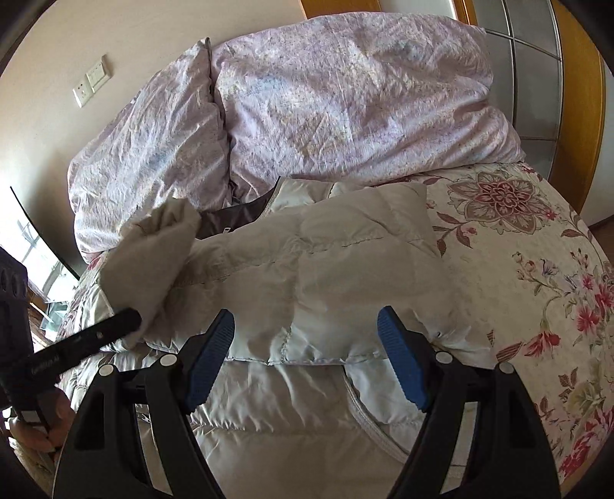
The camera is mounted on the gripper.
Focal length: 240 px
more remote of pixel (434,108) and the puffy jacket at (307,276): Pixel (434,108)
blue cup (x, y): Not in frame
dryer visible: No
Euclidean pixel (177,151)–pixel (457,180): 48.8 centimeters
